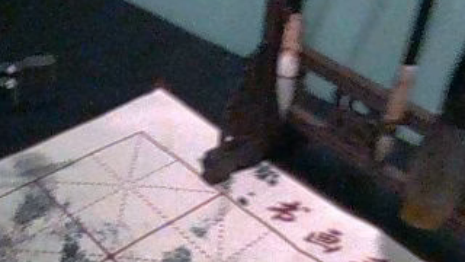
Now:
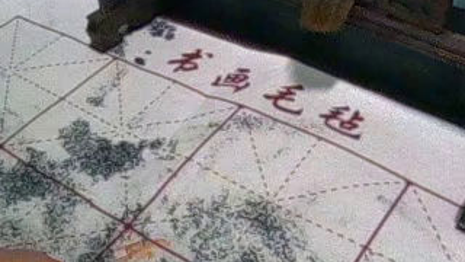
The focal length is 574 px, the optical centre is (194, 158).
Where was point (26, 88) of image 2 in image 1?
[140, 204]
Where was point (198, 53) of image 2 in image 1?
[296, 205]
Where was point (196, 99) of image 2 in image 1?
[289, 252]
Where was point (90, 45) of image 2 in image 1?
[201, 176]
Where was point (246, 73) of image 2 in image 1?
[338, 236]
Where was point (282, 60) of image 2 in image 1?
[373, 231]
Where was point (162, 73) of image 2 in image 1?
[261, 218]
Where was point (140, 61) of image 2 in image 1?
[243, 202]
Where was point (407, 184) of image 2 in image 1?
out of view
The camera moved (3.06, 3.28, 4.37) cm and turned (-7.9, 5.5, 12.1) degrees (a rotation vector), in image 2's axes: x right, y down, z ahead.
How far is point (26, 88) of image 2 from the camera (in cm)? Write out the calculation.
Same point in image 1: (140, 204)
Lens distortion: small
Without the rotation = (140, 204) rotated by (7.9, -5.5, -12.1) degrees = (87, 142)
Parallax in x = 87 - 26 = 61 px
Pixels from centre = 87 - 194 = -107 px
Depth = (focal length × move right - pixels from centre × move ahead) / parallax = (574 × 3.06 - (-107) × 4.37) / 61 = (1756.44 - (-467.59)) / 61 = 2224.03 / 61 = 36.5 cm
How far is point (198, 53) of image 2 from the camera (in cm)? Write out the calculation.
Same point in image 1: (296, 205)
Lens distortion: small
Without the rotation = (296, 205) rotated by (7.9, -5.5, -12.1) degrees = (239, 110)
Parallax in y = 110 - 53 = 57 px
Pixels from centre = 110 - 158 = -48 px
Depth = (focal length × move down - pixels from centre × move ahead) / parallax = (574 × 3.28 - (-48) × 4.37) / 57 = (1882.72 - (-209.76)) / 57 = 2092.48 / 57 = 36.7 cm
